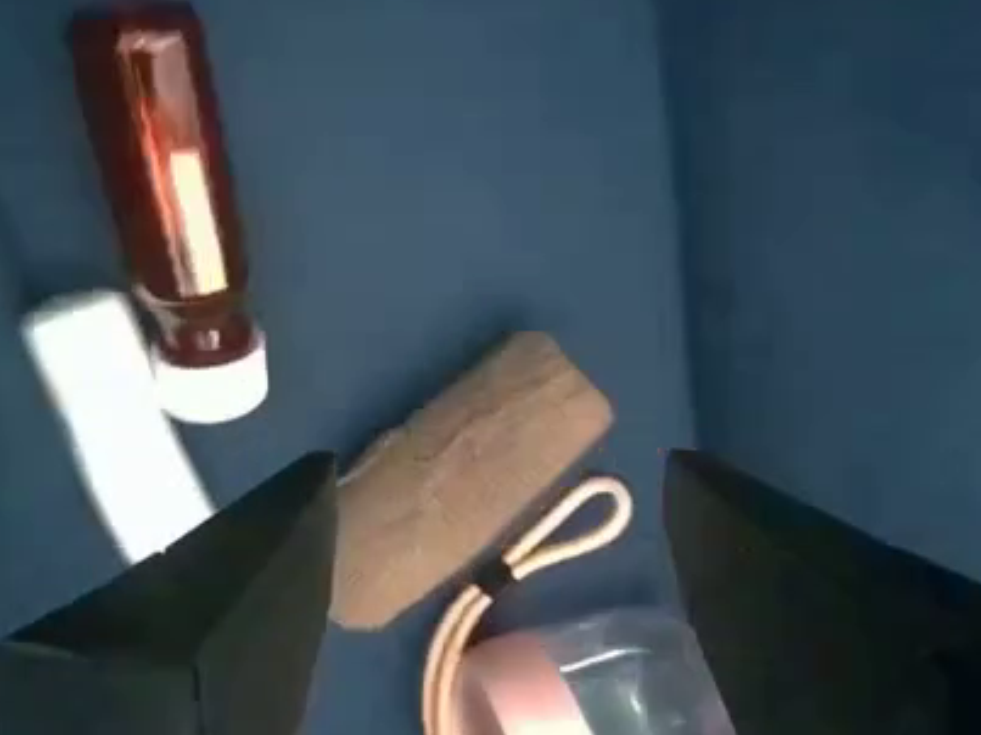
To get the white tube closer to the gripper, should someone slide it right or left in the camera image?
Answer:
right
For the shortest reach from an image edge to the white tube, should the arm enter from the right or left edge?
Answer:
left
